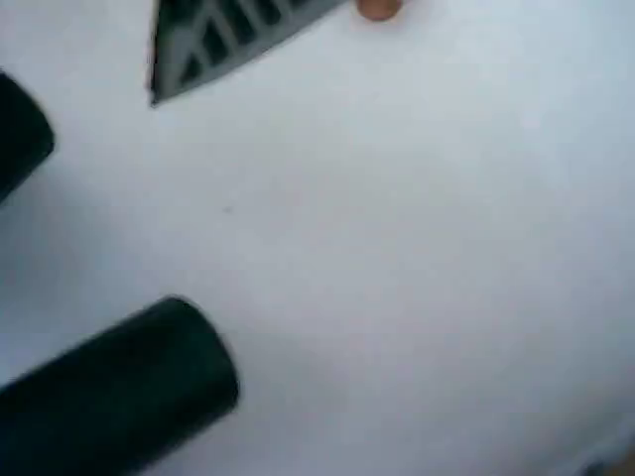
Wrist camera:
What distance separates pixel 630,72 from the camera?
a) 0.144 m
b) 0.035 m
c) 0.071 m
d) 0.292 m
a
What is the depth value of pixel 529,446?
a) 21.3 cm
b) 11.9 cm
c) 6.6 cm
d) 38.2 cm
a
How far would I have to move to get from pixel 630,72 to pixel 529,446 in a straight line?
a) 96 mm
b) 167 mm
b
